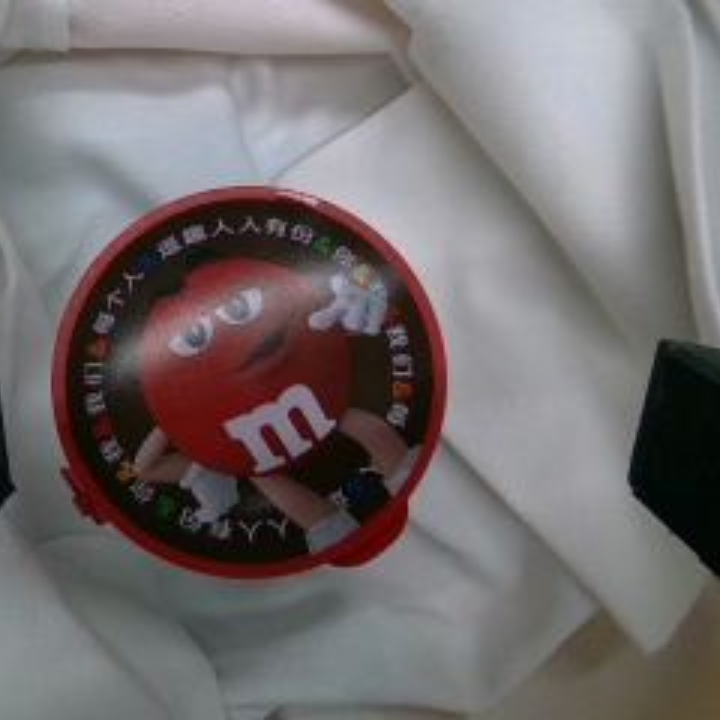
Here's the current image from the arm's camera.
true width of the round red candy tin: 63 millimeters
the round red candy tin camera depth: 105 millimeters
